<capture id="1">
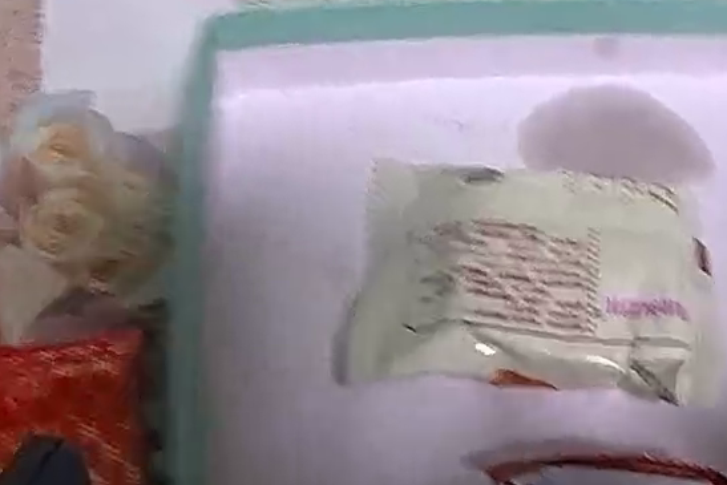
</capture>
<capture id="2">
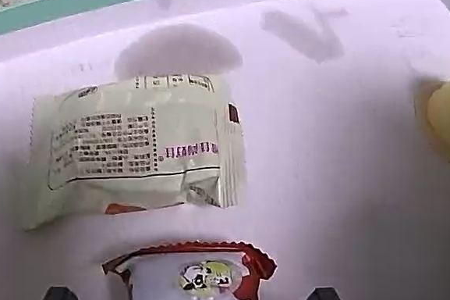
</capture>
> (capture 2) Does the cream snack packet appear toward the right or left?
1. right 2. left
2
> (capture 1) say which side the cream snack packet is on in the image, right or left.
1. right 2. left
1
